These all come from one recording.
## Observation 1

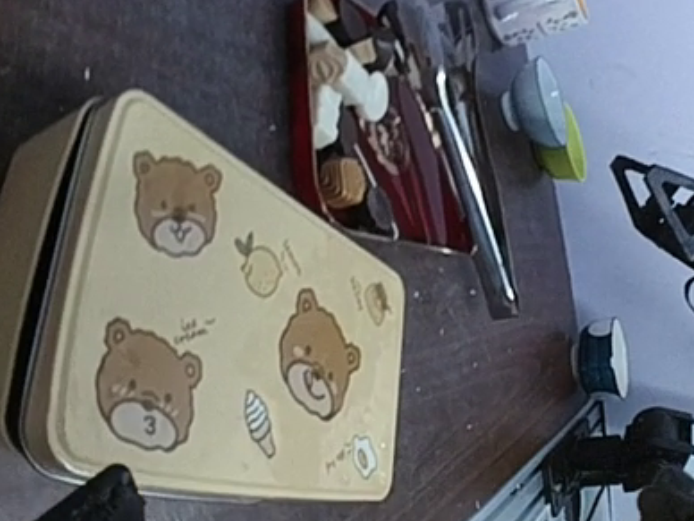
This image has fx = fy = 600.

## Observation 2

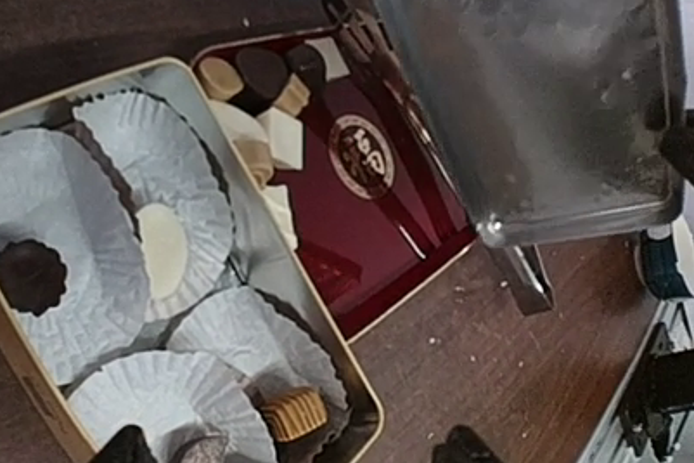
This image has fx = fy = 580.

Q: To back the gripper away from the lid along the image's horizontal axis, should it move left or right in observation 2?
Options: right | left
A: left
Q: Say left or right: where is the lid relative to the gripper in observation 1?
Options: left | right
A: left
